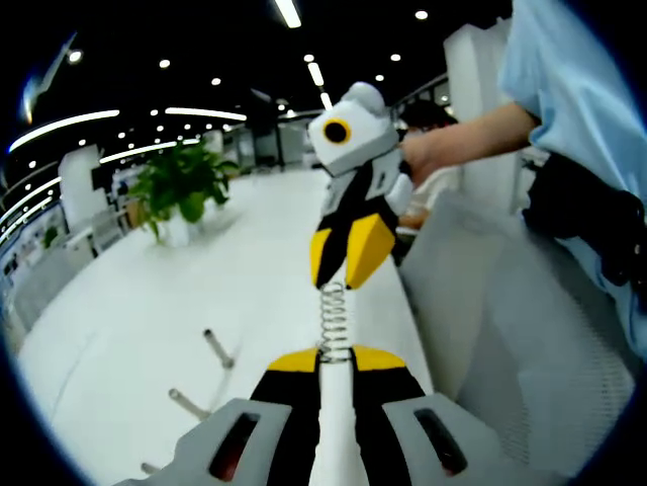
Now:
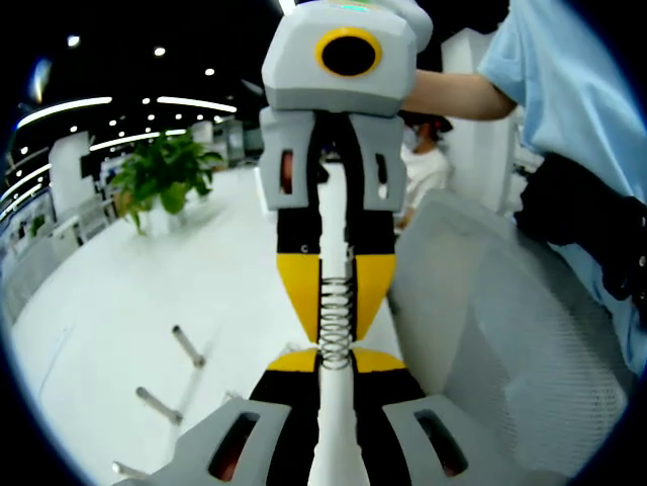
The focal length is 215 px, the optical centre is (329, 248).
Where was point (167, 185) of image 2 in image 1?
[185, 195]
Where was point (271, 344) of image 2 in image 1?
[298, 345]
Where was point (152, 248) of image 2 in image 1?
[172, 256]
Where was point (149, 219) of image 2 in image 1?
[167, 228]
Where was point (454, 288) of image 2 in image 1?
[470, 285]
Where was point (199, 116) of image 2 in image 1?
[208, 126]
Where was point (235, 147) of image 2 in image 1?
[245, 154]
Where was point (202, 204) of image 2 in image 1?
[220, 211]
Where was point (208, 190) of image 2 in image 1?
[226, 199]
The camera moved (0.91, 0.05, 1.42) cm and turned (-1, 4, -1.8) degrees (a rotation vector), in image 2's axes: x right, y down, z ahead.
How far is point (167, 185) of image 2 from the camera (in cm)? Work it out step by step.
In image 1: (185, 195)
Lens distortion: too large to triangulate
Depth ≈ 41.3 cm
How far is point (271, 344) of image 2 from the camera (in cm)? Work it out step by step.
In image 1: (298, 345)
Lens distortion: too large to triangulate
Depth ≈ 21.8 cm
